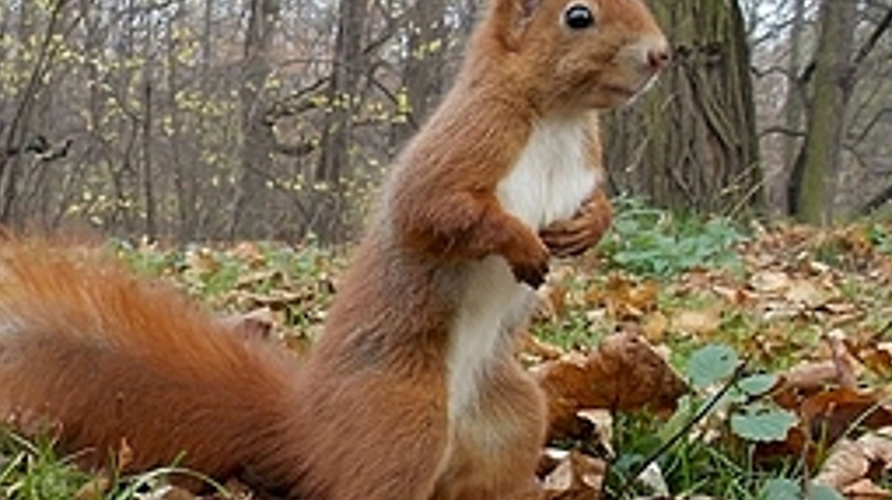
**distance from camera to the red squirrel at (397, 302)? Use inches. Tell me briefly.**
In this image, the depth of the red squirrel at (397, 302) is roughly 28.3 inches.

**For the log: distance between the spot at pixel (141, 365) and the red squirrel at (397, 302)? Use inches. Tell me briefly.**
The spot at pixel (141, 365) and the red squirrel at (397, 302) are 3.1 inches apart.

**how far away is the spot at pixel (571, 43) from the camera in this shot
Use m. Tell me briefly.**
The spot at pixel (571, 43) is at a depth of 0.737 metres.

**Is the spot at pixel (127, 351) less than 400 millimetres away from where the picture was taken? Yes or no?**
no

